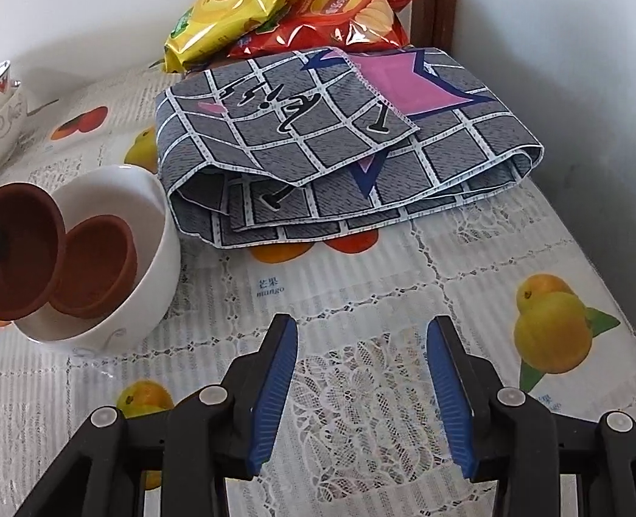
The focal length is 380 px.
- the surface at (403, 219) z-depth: 23.3 centimetres
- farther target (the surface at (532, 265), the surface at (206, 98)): the surface at (206, 98)
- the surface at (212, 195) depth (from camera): 23.5 centimetres
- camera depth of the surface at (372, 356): 19.4 centimetres
